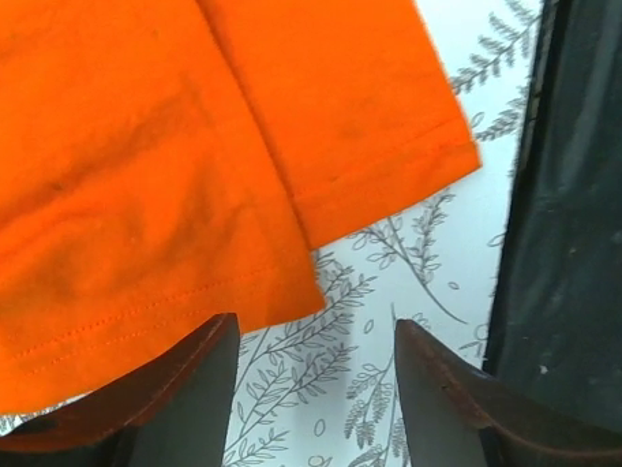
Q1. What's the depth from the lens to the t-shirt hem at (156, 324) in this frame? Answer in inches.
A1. About 7.1 inches.

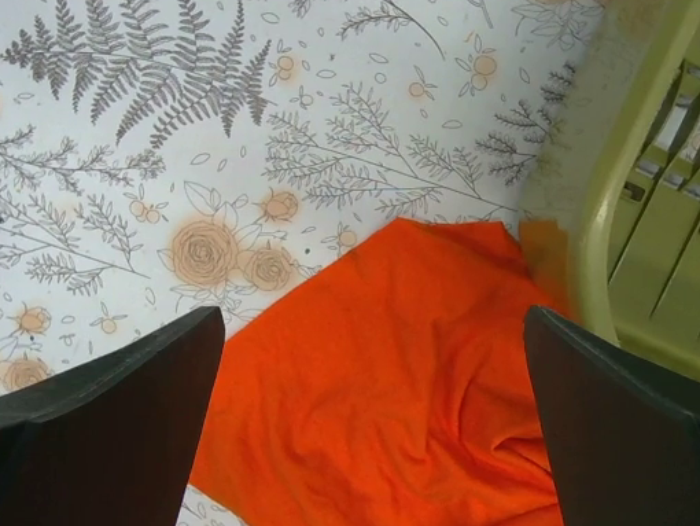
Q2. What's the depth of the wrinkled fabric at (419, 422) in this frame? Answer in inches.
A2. About 12.5 inches.

